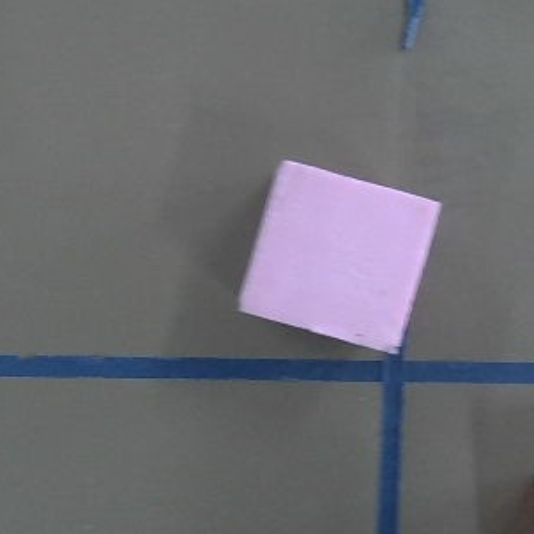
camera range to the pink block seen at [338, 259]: 0.309 m
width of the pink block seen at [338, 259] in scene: 0.063 m
